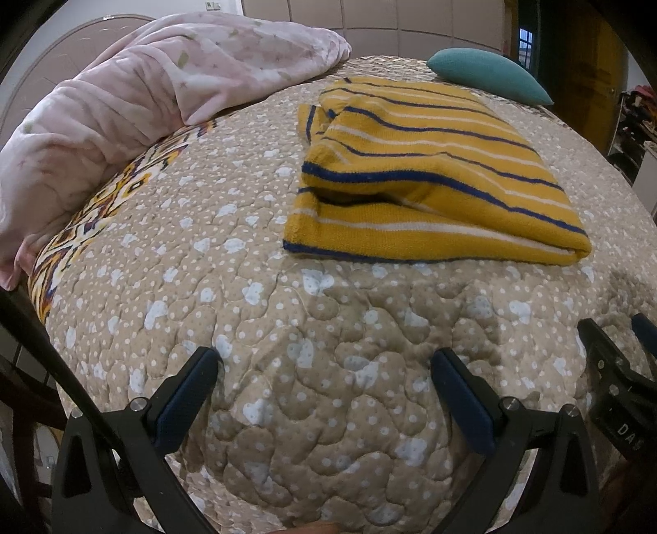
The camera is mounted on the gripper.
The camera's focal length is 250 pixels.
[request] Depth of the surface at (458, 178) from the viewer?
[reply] Close to 11.5 centimetres.
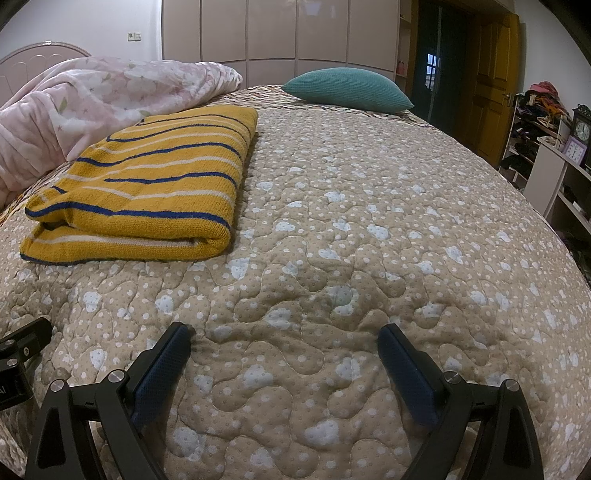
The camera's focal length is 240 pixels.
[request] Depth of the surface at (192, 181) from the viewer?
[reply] Close to 14.3 centimetres.
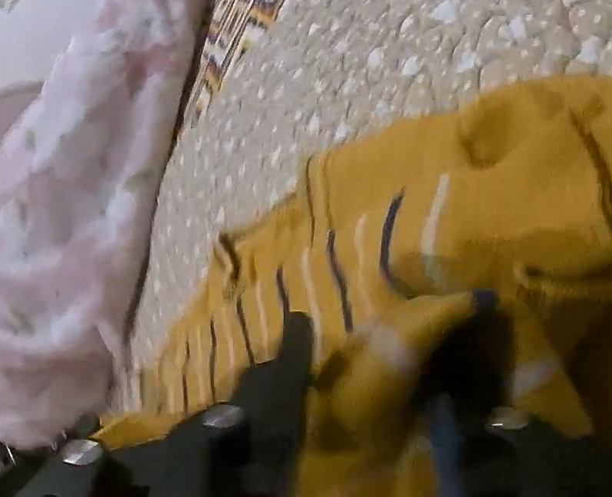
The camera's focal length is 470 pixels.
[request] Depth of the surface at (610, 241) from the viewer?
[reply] Close to 8.8 centimetres.
